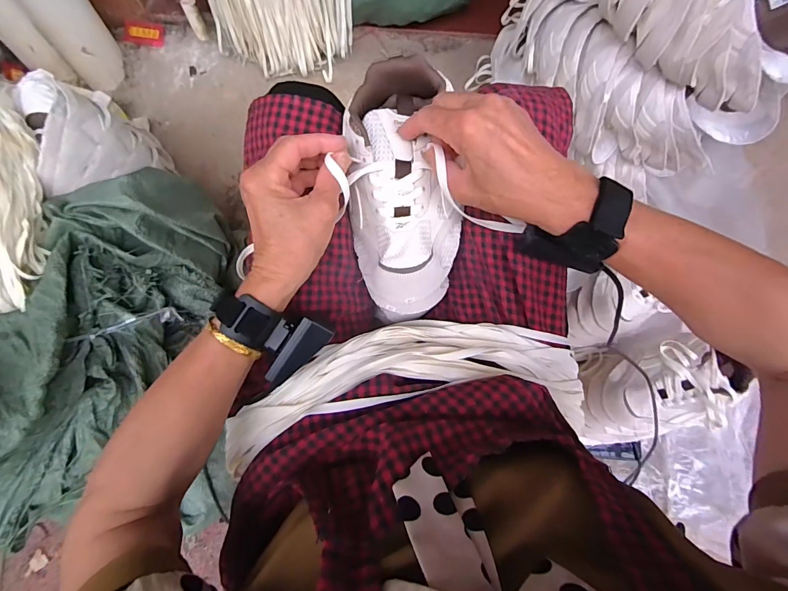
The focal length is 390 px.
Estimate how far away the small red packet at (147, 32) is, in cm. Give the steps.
Edges: (124, 31), (165, 36)
Real size: about 9.4 cm
Size in pixels = sqrt((165 - 124)^2 + (36 - 31)^2) = 41 px
Distance = focal length * real size / size in pixels = 390 * 9.4 / 41 = 89.4 cm
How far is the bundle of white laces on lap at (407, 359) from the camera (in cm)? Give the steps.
Edges: (227, 419), (579, 373)
Real size: about 34.8 cm
Size in pixels = sqrt((579 - 227)^2 + (419 - 373)^2) = 355 px
Distance = focal length * real size / size in pixels = 390 * 34.8 / 355 = 38.2 cm
